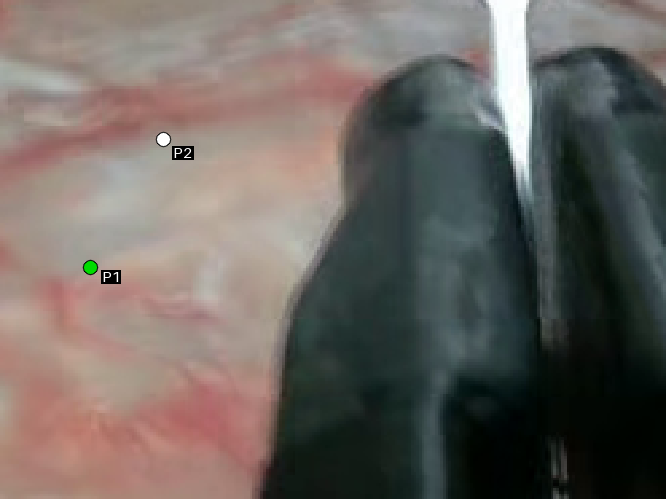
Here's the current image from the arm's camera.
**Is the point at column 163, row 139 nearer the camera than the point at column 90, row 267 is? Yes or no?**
no

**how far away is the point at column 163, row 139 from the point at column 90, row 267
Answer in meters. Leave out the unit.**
0.102

